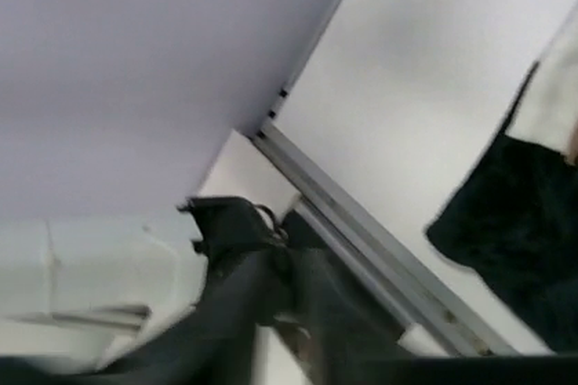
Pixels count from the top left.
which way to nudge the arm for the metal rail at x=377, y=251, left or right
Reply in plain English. The lateral correction needed for the metal rail at x=377, y=251 is to the right.
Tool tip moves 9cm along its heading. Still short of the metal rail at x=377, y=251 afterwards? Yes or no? yes
